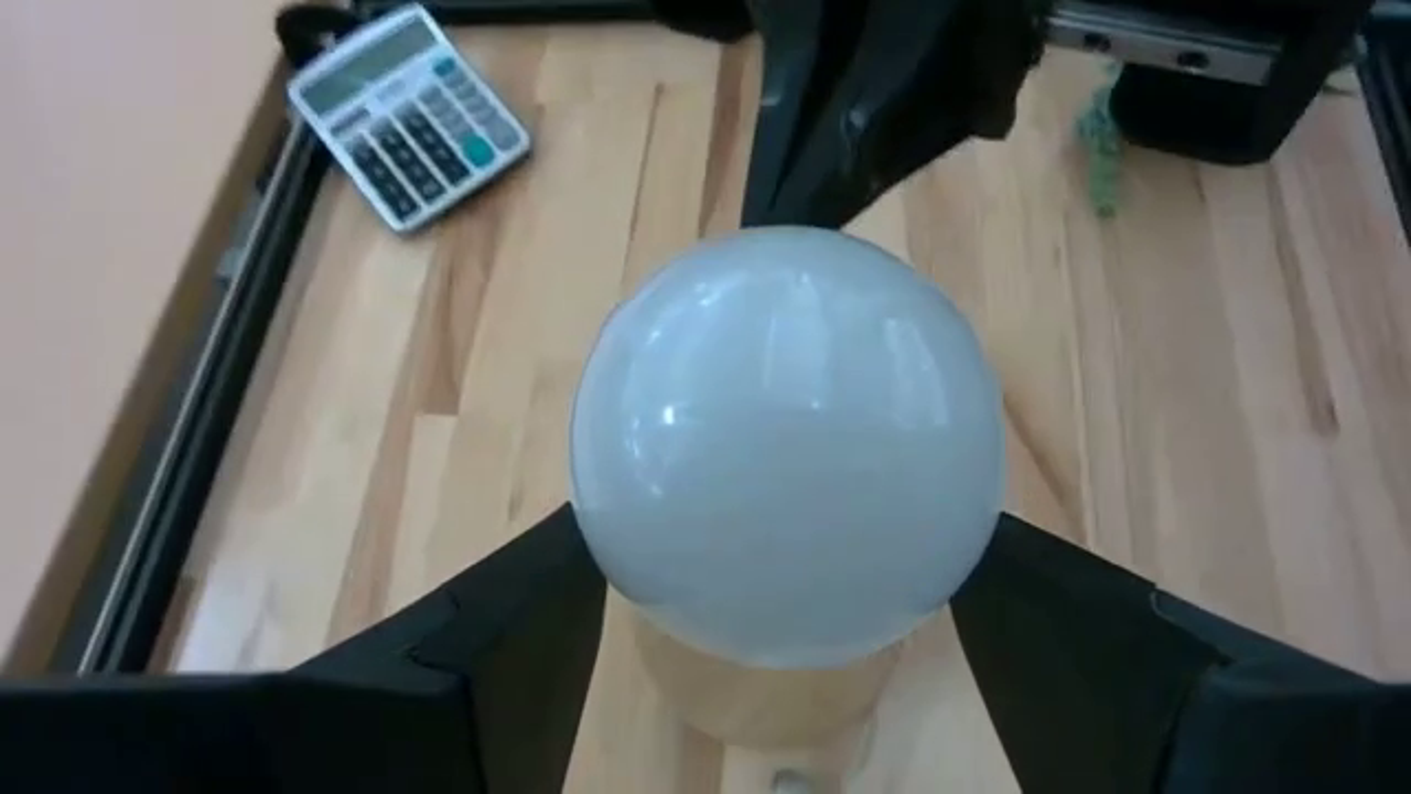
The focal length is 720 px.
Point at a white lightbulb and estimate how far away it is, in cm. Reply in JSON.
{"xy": [790, 428], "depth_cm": 8.2}
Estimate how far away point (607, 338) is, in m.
0.093
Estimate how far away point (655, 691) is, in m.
0.374
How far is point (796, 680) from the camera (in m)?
0.339
